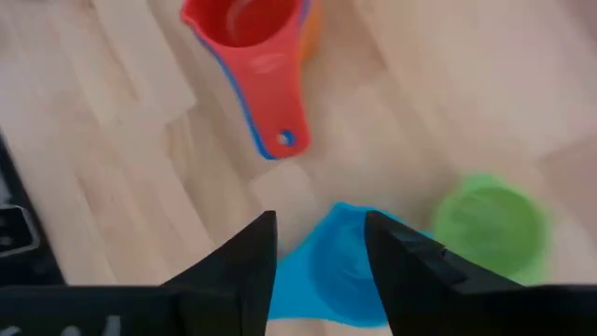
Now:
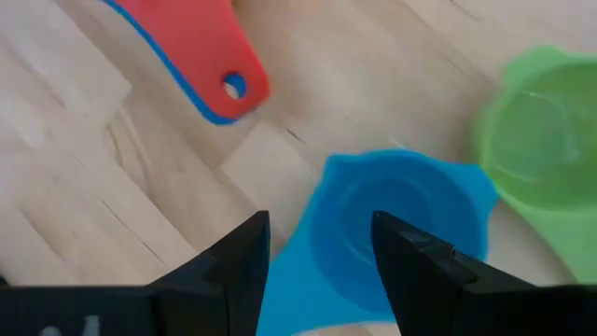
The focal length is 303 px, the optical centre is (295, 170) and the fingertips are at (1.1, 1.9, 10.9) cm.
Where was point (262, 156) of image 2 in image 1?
[283, 184]
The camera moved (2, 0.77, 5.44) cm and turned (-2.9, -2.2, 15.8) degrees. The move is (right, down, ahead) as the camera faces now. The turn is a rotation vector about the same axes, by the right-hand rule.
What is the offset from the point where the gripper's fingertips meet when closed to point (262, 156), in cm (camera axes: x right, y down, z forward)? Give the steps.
Match in image 1: (283, 184)
Lens distortion: small
Corrected for the turn = (283, 184) rotated by (2.9, 2.2, -15.8) degrees = (297, 170)
Shift in x = 297 - 262 = 35 px
Pixels from centre = 297 - 295 = 2 px
Depth = (focal length * move right - pixels from centre * move ahead) / shift = (303 * 2 - 2 * 5.44) / 35 = (606 - 10.88) / 35 = 595.12 / 35 = 17.0 cm
Right of the camera = (x - centre x) * depth / focal length = (262 - 295) * 17.0 / 303 = -1.9 cm
Down from the camera = (y - centre y) * depth / focal length = (156 - 170) * 17.0 / 303 = -0.8 cm
Offset = (right, down, depth) - fingertips = (-1.9, -0.8, 17.0) - (1.1, 1.9, 10.9) = (-3.0, -2.7, 6.1) cm
Would closing now pinch that exact spot? no
